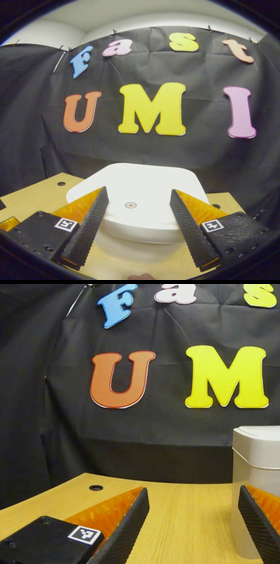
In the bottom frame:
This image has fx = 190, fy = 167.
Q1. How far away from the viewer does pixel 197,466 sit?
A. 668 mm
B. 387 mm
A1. A. 668 mm

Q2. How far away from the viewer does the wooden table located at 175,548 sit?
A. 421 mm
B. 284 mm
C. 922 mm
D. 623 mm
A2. B. 284 mm

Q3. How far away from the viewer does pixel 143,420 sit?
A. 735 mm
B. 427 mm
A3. A. 735 mm

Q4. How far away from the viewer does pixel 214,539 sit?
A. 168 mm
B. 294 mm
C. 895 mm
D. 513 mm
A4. B. 294 mm

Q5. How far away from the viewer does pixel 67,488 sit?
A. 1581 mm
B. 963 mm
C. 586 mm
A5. C. 586 mm

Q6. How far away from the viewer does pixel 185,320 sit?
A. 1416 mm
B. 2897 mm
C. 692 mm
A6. C. 692 mm

